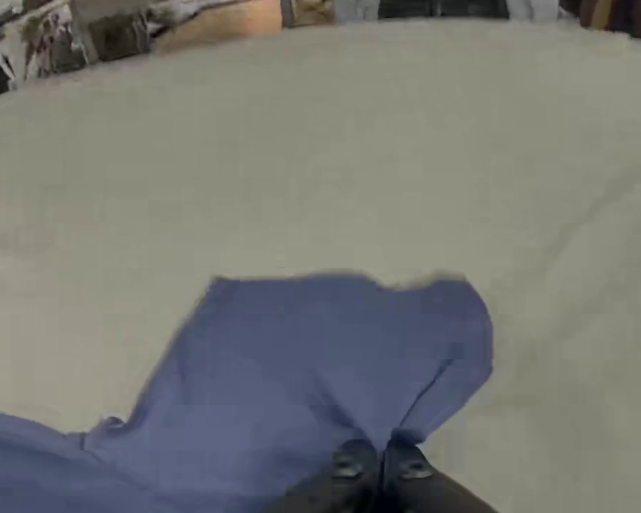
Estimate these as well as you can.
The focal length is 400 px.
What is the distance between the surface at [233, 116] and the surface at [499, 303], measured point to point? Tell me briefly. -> roughly 0.35 meters
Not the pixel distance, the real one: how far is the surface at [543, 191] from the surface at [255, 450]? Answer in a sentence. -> They're about 0.27 meters apart.
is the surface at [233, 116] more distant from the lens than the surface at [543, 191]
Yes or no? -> yes
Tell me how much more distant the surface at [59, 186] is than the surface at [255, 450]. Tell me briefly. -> Close to 0.25 meters.
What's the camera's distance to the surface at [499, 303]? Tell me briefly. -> About 0.22 meters from the camera.
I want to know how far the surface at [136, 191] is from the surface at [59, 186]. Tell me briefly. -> Roughly 0.14 meters in a straight line.
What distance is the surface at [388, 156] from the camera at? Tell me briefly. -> Maybe 0.34 meters.
